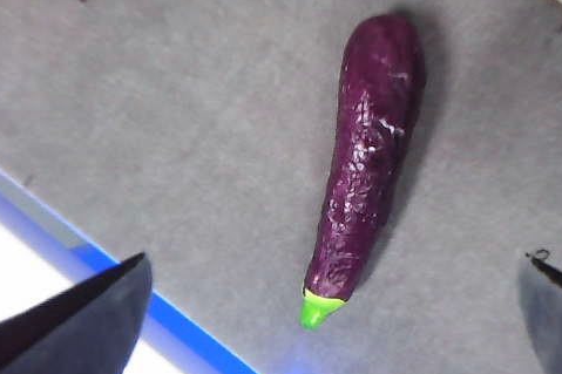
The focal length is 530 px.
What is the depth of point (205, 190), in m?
0.310
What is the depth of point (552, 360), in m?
0.114
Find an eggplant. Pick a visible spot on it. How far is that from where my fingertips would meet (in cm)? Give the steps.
Where the fingertips would meet: pixel (339, 266), depth ≈ 13.4 cm
Eggplant: pixel (366, 154), depth ≈ 25.6 cm
Forward = object depth - fingertip depth = 25.6 - 13.4 = 12.2 cm
Right of the fingertips ≈ 1.3 cm
Down from the fingertips ≈ -3.1 cm
Straight-line distance = √(forward² + right² + down²) = √(12.2² + 1.3² + (-3.1)²) = 12.7 cm
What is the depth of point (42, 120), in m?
0.319
